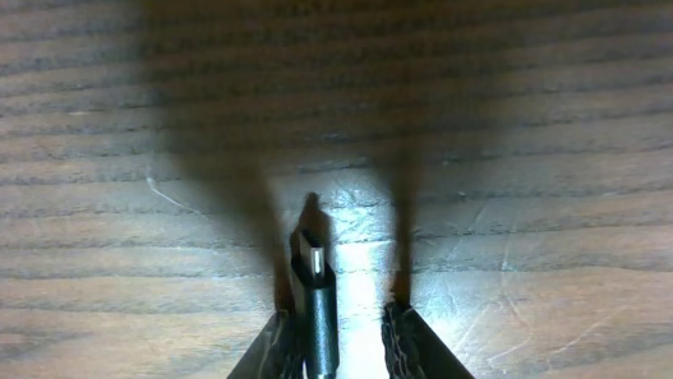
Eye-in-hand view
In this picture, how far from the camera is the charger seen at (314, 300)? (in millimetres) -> 84
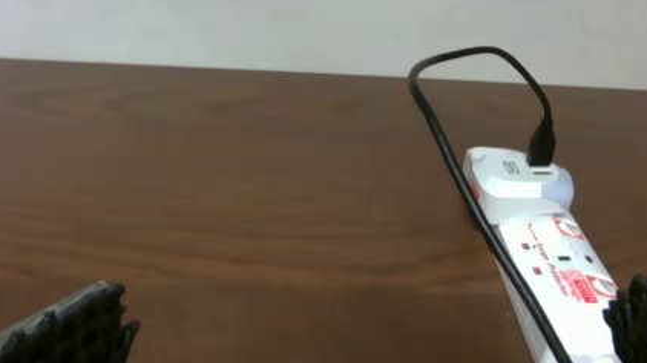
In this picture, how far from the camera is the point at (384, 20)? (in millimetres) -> 572
